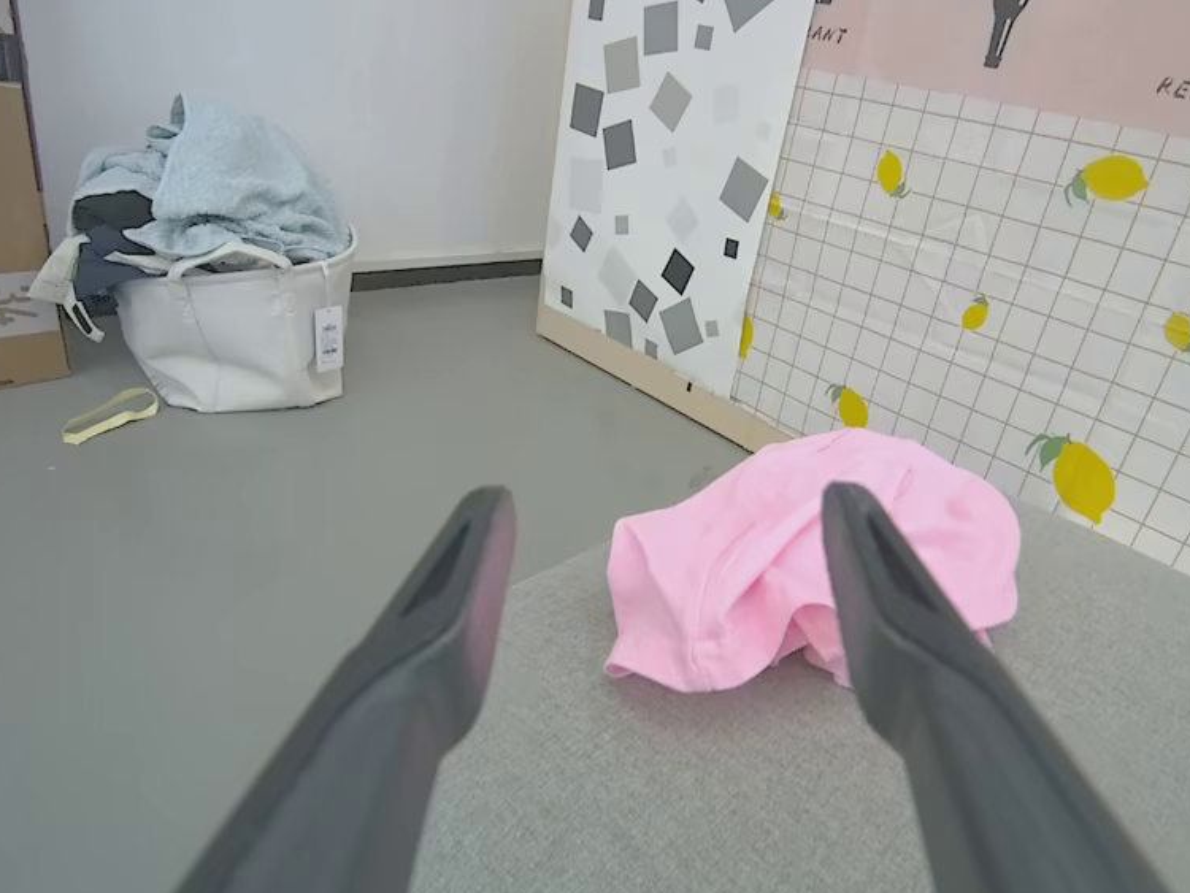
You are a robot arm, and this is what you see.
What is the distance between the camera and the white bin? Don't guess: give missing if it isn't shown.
Approx. 4.1 ft.

